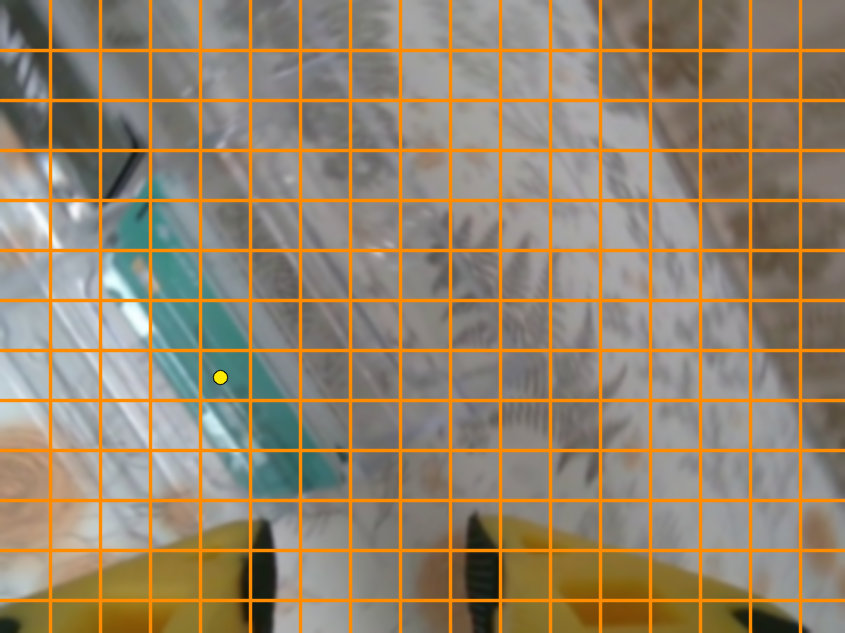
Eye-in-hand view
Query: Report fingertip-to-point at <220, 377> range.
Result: 9.5 cm
